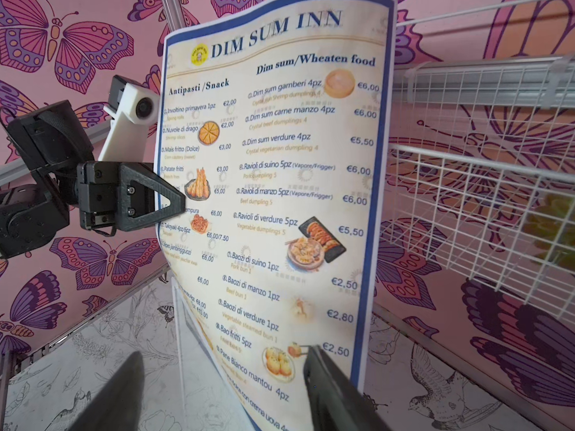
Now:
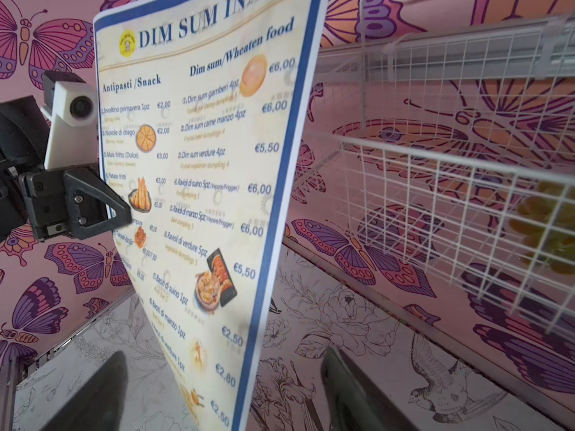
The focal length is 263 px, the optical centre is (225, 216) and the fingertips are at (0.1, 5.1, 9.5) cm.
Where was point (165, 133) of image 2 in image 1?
[229, 127]
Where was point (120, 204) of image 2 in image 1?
[176, 193]
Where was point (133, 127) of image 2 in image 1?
[197, 123]
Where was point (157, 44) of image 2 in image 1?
[228, 54]
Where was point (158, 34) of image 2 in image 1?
[230, 46]
